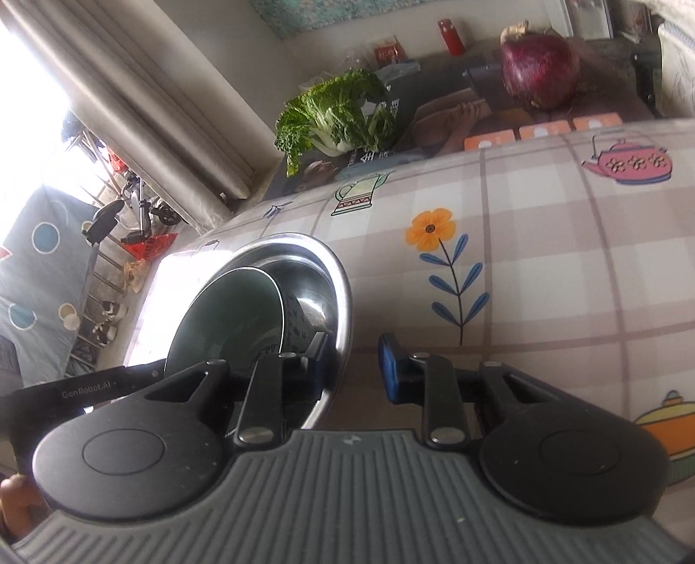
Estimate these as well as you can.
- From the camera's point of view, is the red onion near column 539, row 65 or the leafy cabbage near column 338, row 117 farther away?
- The leafy cabbage sits farther back.
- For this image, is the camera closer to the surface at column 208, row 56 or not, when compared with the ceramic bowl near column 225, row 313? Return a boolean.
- false
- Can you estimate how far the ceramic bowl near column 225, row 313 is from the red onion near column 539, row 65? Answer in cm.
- Somewhere around 35.0 centimetres.
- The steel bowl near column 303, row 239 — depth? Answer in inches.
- Somewhere near 7.1 inches.
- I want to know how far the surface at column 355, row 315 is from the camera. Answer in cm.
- Estimated at 20.9 centimetres.
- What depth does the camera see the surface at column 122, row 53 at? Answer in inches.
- I'd say 36.6 inches.
